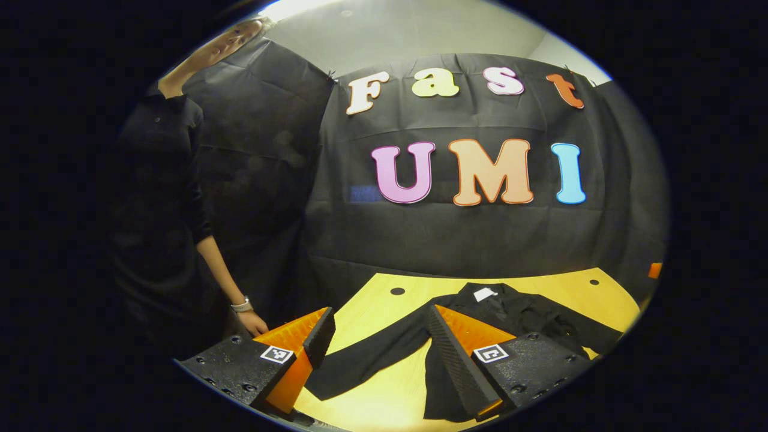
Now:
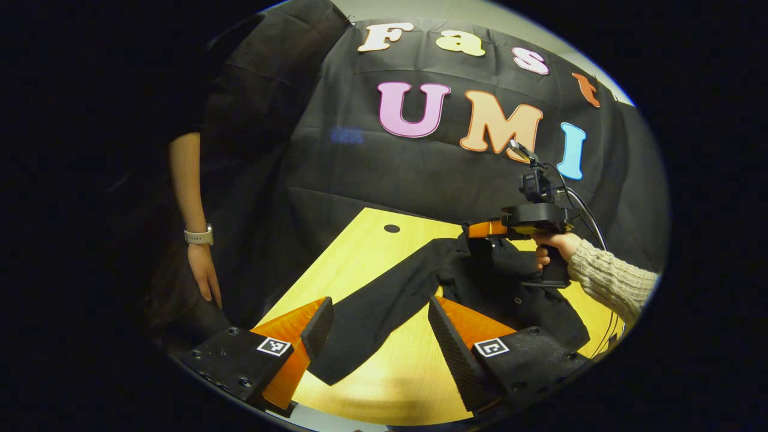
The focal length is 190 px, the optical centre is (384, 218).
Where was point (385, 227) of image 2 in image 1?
[391, 290]
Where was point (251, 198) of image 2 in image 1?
[277, 268]
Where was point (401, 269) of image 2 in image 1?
[395, 330]
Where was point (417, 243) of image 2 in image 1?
[418, 303]
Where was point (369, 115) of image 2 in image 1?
[370, 184]
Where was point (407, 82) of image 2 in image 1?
[395, 145]
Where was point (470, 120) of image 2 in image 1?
[459, 175]
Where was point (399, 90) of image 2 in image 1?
[390, 156]
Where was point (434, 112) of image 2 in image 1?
[425, 173]
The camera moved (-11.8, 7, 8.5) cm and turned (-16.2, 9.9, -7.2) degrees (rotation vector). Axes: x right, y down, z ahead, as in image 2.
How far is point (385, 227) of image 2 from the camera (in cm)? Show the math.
Match in image 1: (391, 290)
Lens distortion: too large to triangulate
Depth by eye ≈ 59.6 cm
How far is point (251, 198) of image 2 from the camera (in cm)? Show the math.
Match in image 1: (277, 268)
Lens distortion: too large to triangulate
Depth by eye ≈ 57.8 cm
